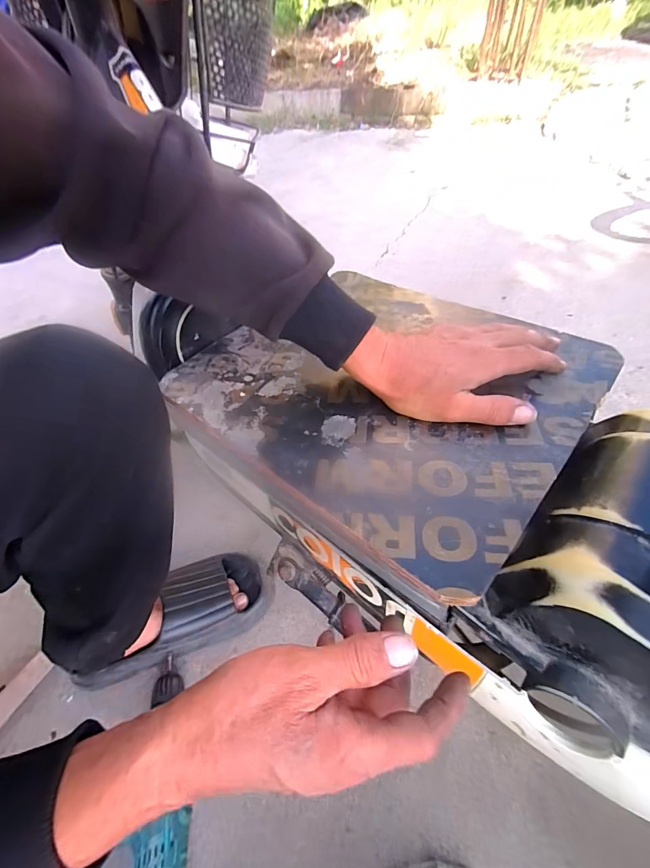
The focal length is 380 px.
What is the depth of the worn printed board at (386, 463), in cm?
36.3
